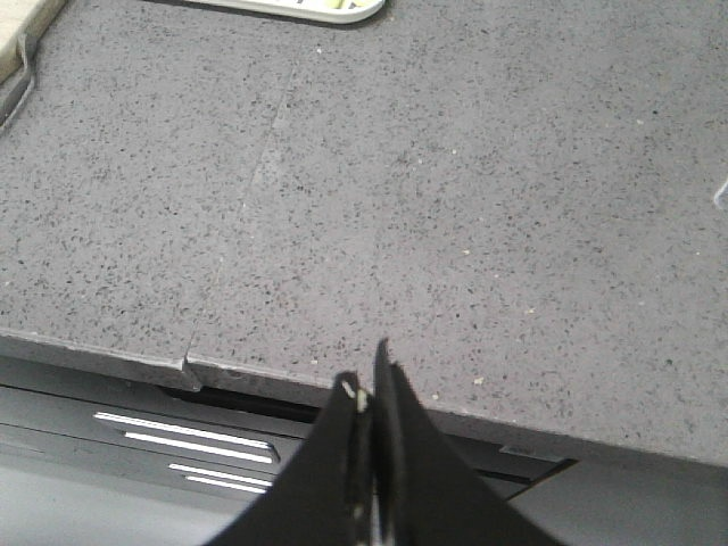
(1) How far from the camera would you say the spot at x=530, y=57 is, in centimeters?
Solution: Around 38.3 centimetres.
(2) Of the spot at x=311, y=242 and the spot at x=220, y=44, which is a longer way from the camera?
Solution: The spot at x=220, y=44.
(3) Depth of the spot at x=300, y=105 from the viewer, in centimeters?
Solution: Around 35.5 centimetres.
(4) Where along the depth axis is the spot at x=365, y=80, counting from the camera, in centimeters?
Solution: Around 36.8 centimetres.
(5) How far into the scene is the spot at x=468, y=298, counting from the camera, in centimeters?
Solution: Around 28.9 centimetres.
